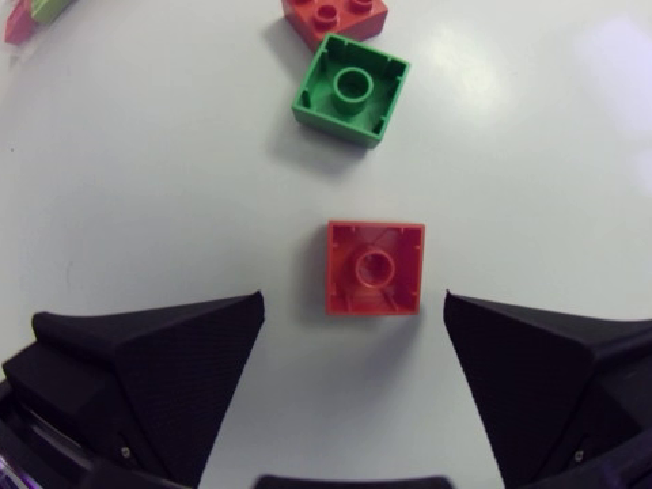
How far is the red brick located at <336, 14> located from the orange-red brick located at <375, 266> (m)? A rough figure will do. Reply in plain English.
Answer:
Close to 0.09 m.
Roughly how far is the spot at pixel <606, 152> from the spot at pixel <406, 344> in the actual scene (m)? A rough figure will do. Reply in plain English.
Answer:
approx 0.15 m
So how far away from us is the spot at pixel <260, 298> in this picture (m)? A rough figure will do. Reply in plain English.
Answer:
The depth is 0.12 m.
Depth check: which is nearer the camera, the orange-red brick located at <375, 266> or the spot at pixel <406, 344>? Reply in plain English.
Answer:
The orange-red brick located at <375, 266> is in front.
